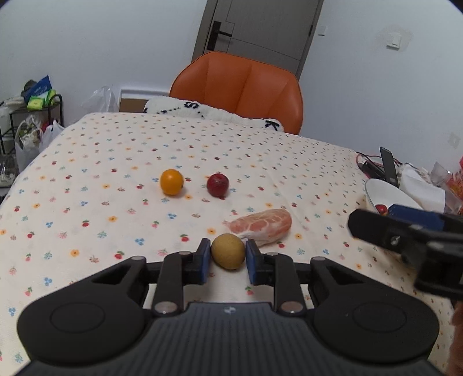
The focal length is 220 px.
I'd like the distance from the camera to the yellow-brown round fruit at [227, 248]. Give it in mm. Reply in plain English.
The distance from the camera to the yellow-brown round fruit at [227, 248] is 149 mm.
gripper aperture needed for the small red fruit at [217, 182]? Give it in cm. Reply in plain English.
The breadth of the small red fruit at [217, 182] is about 2.3 cm.
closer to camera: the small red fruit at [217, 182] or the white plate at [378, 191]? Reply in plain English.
Of the white plate at [378, 191] and the small red fruit at [217, 182], the one nearer the lens is the small red fruit.
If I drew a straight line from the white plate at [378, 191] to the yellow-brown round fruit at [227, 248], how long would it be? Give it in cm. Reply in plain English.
The actual distance between the white plate at [378, 191] and the yellow-brown round fruit at [227, 248] is close to 30.4 cm.
